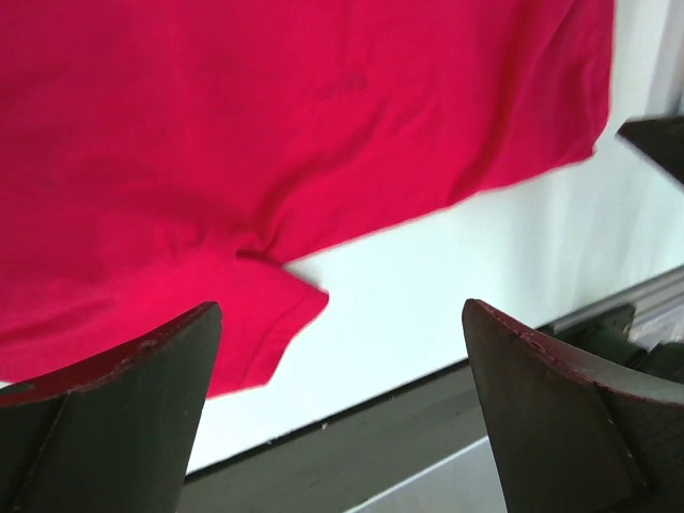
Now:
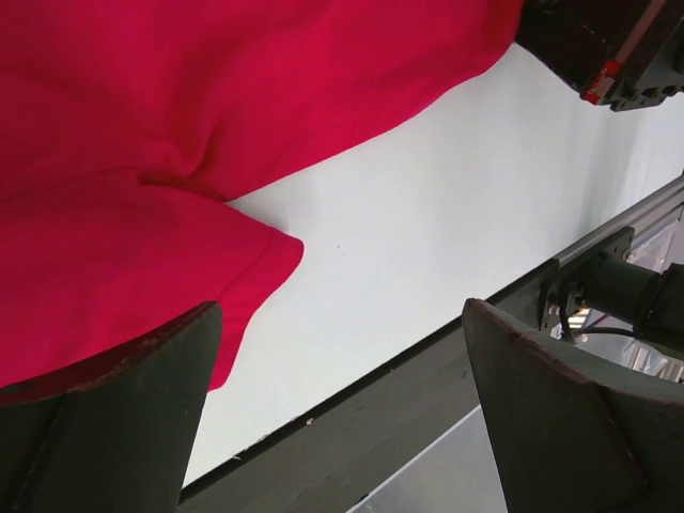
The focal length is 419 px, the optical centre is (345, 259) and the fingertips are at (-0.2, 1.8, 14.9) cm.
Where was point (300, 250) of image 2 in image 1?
[326, 301]
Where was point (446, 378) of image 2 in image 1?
[441, 414]
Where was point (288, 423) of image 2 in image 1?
[309, 424]
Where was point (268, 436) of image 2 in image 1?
[293, 431]
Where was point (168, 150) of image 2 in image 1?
[250, 235]
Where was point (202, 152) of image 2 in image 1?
[272, 236]
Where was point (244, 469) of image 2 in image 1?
[271, 453]
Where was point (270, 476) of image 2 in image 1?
[291, 463]
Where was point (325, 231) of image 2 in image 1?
[347, 288]
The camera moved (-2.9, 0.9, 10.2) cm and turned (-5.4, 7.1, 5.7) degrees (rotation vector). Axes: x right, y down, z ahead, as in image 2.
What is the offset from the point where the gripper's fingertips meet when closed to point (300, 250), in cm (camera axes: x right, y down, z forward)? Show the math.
In image 1: (326, 301)
Lens distortion: small
Corrected for the turn = (326, 301) rotated by (5.4, -7.1, -5.7) degrees = (276, 266)
Disparity in x = 276 − 300 = -24 px
Pixels from centre = 276 − 345 = -69 px
Depth = (focal length × move right − pixels from centre × move ahead) / disparity = (419 × (-2.9) − (-69) × 10.2) / (-24) = (-1215.1 − (-703.8)) / (-24) = -511.3 / (-24) = 21.3 cm
Right of the camera = (x − centre x) × depth / focal length = (300 − 345) × 21.3 / 419 = -2.3 cm
Down from the camera = (y − centre y) × depth / focal length = (250 − 259) × 21.3 / 419 = -0.5 cm
From the fingertips = (right, down, depth) − fingertips = (-2.3, -0.5, 21.3) − (-0.2, 1.8, 14.9) = (-2.1, -2.3, 6.4) cm
Between the fingers? no
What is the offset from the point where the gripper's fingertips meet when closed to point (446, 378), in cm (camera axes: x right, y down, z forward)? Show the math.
In image 1: (441, 414)
Lens distortion: small
Corrected for the turn = (441, 414) rotated by (5.4, -7.1, -5.7) degrees = (398, 361)
Disparity in x = 398 − 446 = -48 px
Pixels from centre = 398 − 345 = 53 px
Depth = (focal length × move right − pixels from centre × move ahead) / disparity = (419 × (-2.9) − 53 × 10.2) / (-48) = (-1215.1 − 540.6) / (-48) = -1755.7 / (-48) = 36.6 cm
Right of the camera = (x − centre x) × depth / focal length = (446 − 345) × 36.6 / 419 = 8.8 cm
Down from the camera = (y − centre y) × depth / focal length = (378 − 259) × 36.6 / 419 = 10.4 cm
From the fingertips = (right, down, depth) − fingertips = (8.8, 10.4, 36.6) − (-0.2, 1.8, 14.9) = (9.0, 8.6, 21.7) cm
Between the fingers? no
